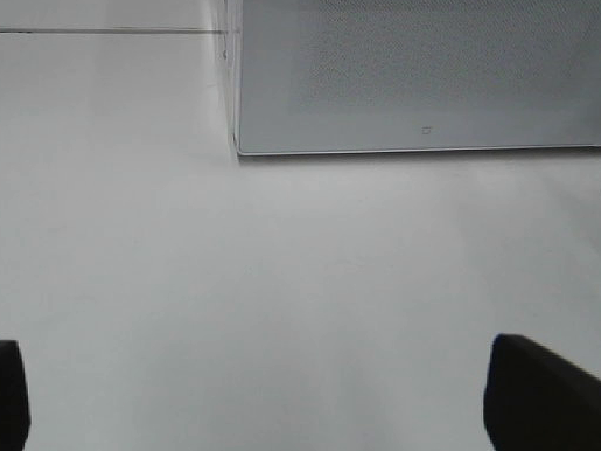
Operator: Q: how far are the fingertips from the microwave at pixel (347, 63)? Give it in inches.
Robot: 15.0 inches
